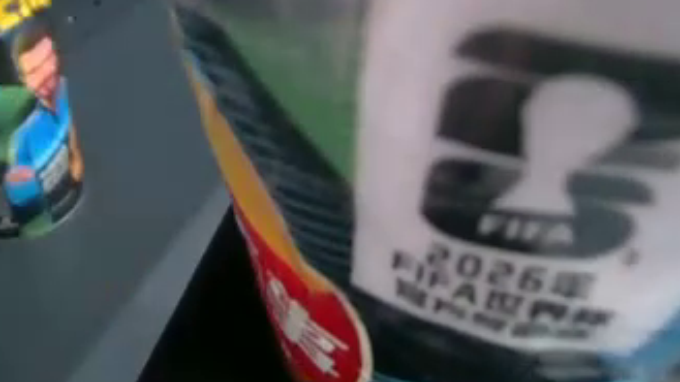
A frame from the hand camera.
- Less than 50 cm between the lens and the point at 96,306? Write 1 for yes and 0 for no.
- 1
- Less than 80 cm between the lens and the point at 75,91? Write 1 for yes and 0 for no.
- 1
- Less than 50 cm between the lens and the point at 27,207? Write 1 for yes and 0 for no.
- 1
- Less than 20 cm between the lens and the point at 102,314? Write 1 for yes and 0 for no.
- 0
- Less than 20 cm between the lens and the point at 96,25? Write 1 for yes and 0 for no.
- 0
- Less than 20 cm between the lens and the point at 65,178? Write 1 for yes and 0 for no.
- 0
